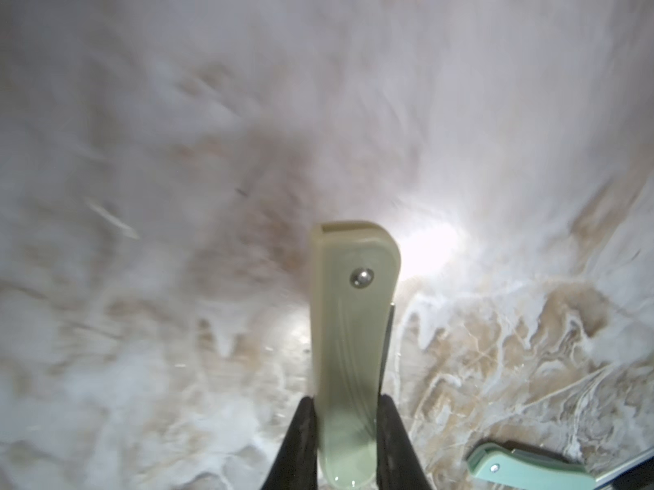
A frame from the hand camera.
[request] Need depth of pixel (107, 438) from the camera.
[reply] about 14.0 centimeters
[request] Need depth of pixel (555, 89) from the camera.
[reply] about 9.7 centimeters
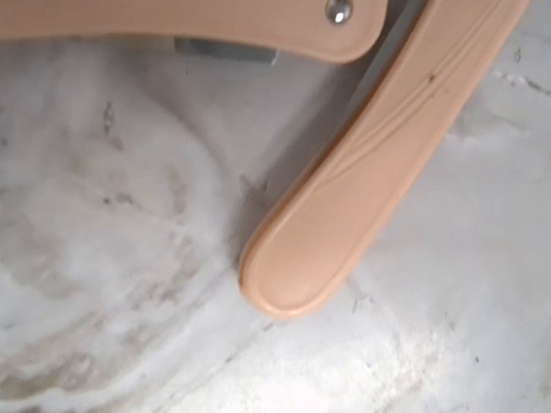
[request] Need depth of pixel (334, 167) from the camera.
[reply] about 12.2 centimeters
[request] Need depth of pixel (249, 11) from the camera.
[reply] about 11.0 centimeters
